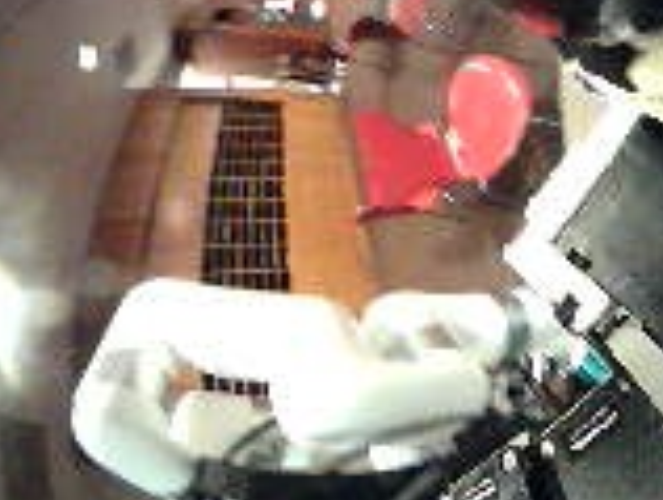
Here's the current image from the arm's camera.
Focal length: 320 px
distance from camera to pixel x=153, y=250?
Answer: Depth: 320.8 centimeters.
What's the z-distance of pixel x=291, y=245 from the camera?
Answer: Its depth is about 349.4 centimeters.
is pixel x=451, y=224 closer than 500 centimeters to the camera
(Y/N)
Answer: Y
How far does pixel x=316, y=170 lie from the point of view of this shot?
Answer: Depth: 391.0 centimeters.
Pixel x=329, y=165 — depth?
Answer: About 395.7 centimeters.
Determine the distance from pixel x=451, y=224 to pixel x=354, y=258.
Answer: 164.5 centimeters or so.
